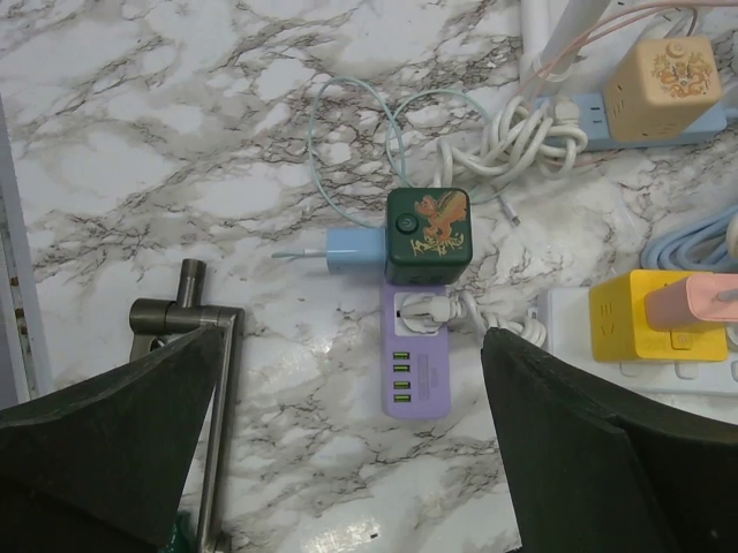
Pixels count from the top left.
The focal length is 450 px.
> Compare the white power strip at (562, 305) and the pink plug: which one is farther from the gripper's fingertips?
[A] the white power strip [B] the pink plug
A
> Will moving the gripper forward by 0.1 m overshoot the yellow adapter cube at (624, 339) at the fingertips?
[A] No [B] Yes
B
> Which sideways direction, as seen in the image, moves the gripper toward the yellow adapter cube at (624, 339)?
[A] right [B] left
A
